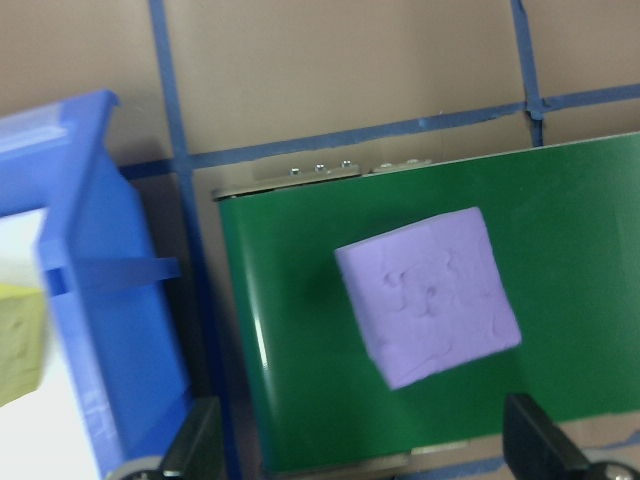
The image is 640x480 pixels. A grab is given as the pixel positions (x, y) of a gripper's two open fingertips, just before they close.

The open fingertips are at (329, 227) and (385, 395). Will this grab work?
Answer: Yes

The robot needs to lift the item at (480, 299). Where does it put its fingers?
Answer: [[332, 317], [501, 263]]

